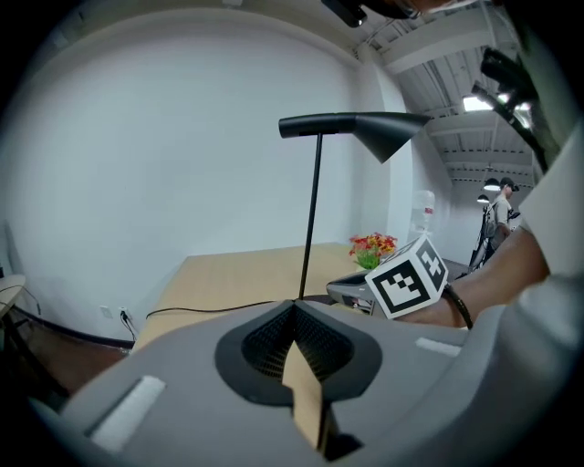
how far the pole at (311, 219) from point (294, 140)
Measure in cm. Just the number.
71.8
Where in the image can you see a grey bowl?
not in view
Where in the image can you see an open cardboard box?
not found
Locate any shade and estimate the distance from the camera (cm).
(382, 131), 17.9 cm
